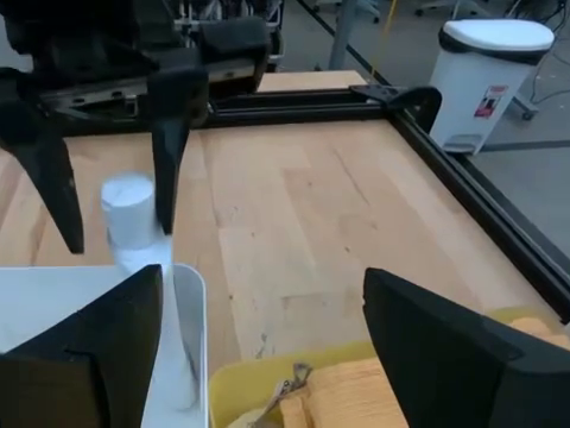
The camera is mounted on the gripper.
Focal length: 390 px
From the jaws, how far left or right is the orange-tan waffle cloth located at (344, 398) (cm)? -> The arm's lateral step to align the jaws with the orange-tan waffle cloth located at (344, 398) is 5.5 centimeters right.
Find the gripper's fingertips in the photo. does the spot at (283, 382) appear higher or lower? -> The spot at (283, 382) is lower in the photo.
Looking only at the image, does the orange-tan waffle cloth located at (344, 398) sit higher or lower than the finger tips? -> The orange-tan waffle cloth located at (344, 398) is lower in the image.
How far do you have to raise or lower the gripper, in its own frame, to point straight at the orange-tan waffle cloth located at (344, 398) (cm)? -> Seen from the wrist camera, the orange-tan waffle cloth located at (344, 398) sits off the gripper axis vertically, at 12.0 centimeters down.
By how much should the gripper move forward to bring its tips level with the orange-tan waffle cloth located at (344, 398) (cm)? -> The approach depth from the fingertips to the orange-tan waffle cloth located at (344, 398) is about 7.4 centimeters.
